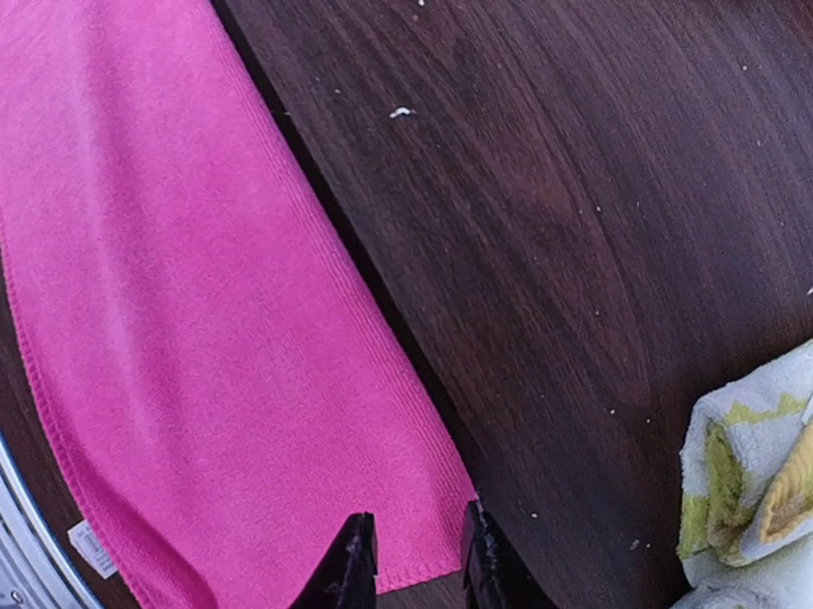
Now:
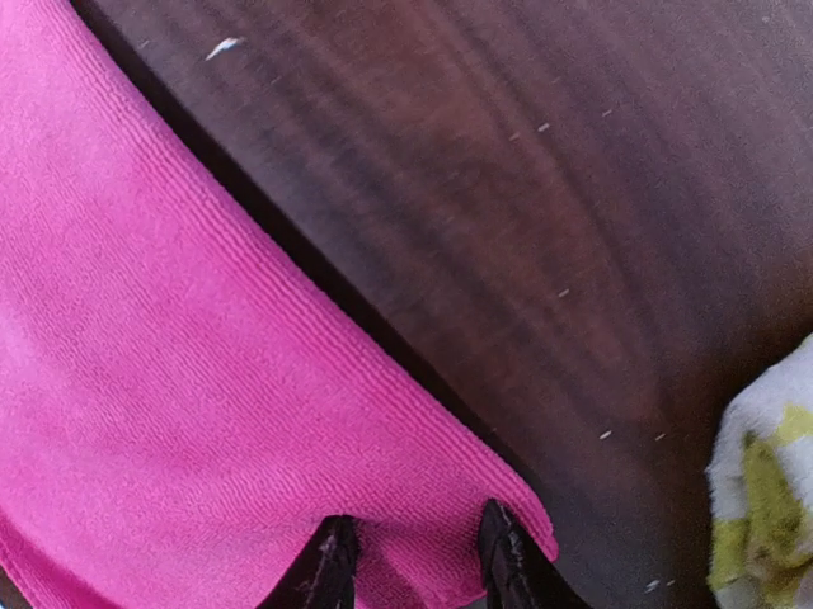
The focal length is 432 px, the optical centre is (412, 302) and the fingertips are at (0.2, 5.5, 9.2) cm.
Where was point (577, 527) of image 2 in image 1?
[586, 480]
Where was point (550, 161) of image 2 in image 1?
[599, 230]
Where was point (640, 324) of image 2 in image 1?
[642, 340]
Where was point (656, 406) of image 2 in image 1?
[647, 398]
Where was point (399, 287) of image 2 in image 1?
[501, 293]
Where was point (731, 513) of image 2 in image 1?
[696, 489]
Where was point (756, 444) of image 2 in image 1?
[715, 431]
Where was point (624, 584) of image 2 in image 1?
[616, 539]
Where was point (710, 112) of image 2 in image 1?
[705, 208]
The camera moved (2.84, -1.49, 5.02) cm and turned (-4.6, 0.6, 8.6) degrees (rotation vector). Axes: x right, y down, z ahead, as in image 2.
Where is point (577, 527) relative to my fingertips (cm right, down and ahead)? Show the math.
In image 1: (586, 480)
Lens distortion: too large to triangulate
Depth ≈ 9.6 cm
Right of the camera ≈ 4.3 cm
Down from the camera ≈ 5.8 cm
From the fingertips = (right, down, depth) - fingertips = (4.3, 5.8, 9.6) - (0.2, 5.5, 9.2) = (4.1, 0.3, 0.4) cm
Between the fingers? maybe
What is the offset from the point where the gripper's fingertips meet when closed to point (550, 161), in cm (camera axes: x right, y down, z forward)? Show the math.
In image 1: (599, 230)
Lens distortion: too large to triangulate
Depth ≈ 8.6 cm
Right of the camera ≈ 2.9 cm
Down from the camera ≈ -3.0 cm
From the fingertips = (right, down, depth) - fingertips = (2.9, -3.0, 8.6) - (0.2, 5.5, 9.2) = (2.7, -8.5, -0.6) cm
Between the fingers? no
